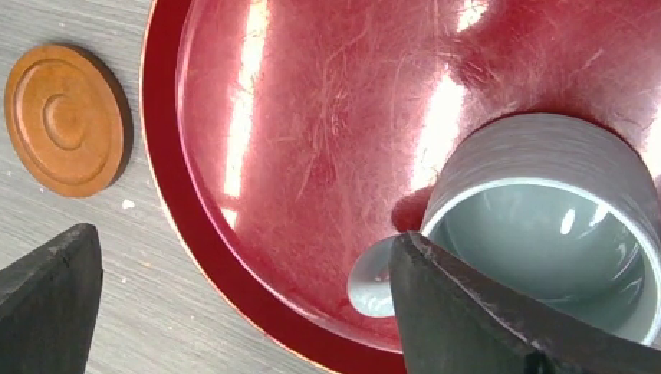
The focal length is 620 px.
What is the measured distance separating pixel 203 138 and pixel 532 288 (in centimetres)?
20.8

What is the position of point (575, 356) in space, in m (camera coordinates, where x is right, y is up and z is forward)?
(0.029, -0.020, 0.078)

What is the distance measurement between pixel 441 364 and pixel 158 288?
14.35 inches

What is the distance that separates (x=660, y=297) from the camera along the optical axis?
0.245m

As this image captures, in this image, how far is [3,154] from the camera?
18.13 inches

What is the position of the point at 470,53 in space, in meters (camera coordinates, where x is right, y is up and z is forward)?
(0.069, 0.067, 0.319)

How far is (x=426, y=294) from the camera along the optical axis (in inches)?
4.80

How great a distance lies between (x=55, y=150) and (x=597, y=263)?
35.0cm

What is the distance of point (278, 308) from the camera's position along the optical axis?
0.398 m

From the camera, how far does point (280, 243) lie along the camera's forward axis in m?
0.392

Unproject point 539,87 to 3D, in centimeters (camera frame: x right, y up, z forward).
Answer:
(10.0, 4.9, 31.3)

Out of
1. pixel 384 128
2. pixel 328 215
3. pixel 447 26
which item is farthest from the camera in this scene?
pixel 328 215

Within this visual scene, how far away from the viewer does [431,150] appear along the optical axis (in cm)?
34.1

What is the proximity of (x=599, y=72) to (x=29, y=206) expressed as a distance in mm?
404

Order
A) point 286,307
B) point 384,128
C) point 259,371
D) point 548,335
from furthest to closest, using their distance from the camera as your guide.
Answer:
point 259,371, point 286,307, point 384,128, point 548,335

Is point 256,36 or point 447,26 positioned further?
point 256,36

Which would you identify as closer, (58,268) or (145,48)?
(58,268)

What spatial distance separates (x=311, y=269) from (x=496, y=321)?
11.89 inches

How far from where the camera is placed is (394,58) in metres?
0.332

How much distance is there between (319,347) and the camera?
387mm

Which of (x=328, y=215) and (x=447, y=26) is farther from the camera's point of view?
(x=328, y=215)

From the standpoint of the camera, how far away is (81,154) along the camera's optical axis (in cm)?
42.0

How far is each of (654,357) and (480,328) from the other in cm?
2.2
